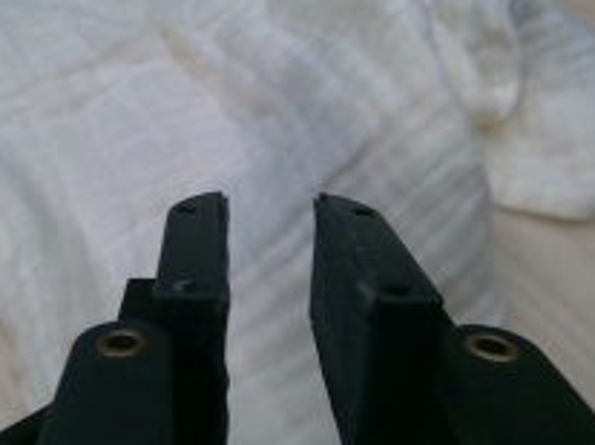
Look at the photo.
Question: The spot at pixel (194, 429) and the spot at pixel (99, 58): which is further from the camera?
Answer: The spot at pixel (99, 58) is deeper.

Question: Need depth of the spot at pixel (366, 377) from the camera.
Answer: The spot at pixel (366, 377) sits about 7.6cm away.

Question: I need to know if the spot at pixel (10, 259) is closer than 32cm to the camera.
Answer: yes

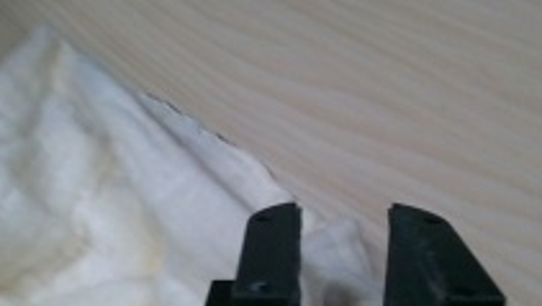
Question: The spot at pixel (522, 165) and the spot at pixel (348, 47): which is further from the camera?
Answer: The spot at pixel (348, 47) is deeper.

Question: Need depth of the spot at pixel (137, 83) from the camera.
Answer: The spot at pixel (137, 83) sits about 27.5cm away.

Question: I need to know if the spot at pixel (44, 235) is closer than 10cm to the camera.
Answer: no

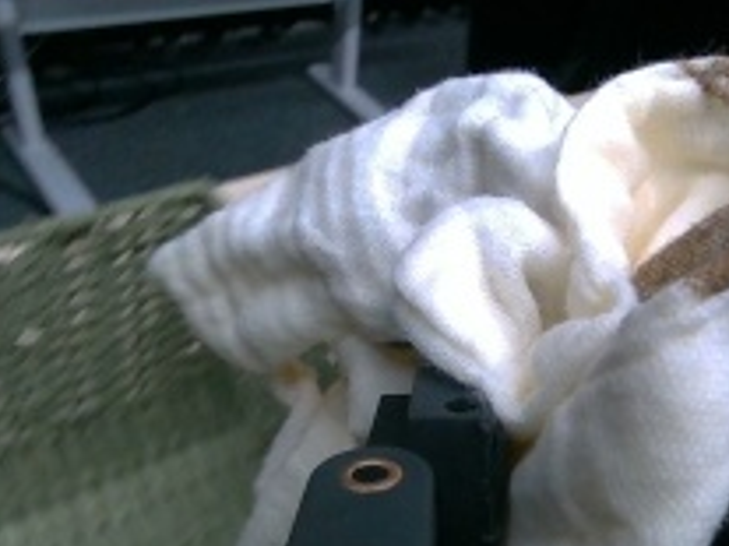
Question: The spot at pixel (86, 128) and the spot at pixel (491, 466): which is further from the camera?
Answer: The spot at pixel (86, 128) is deeper.

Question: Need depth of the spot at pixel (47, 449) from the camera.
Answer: The spot at pixel (47, 449) sits about 36.8cm away.

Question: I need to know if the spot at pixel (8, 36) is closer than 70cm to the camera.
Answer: no

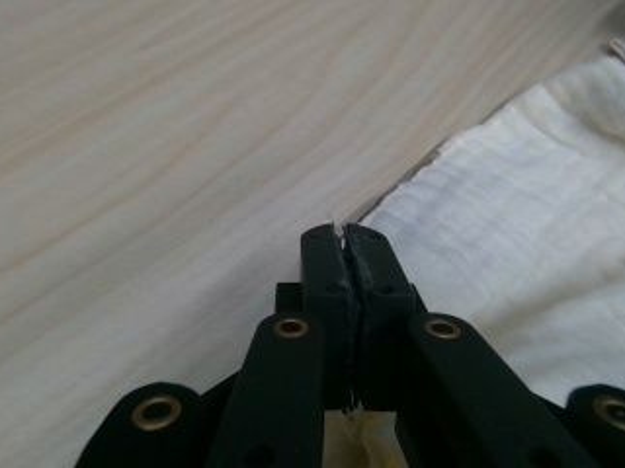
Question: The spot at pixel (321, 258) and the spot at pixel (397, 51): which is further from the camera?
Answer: The spot at pixel (397, 51) is deeper.

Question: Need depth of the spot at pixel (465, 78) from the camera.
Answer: The spot at pixel (465, 78) sits about 18.4cm away.

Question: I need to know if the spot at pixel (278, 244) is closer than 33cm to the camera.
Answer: yes

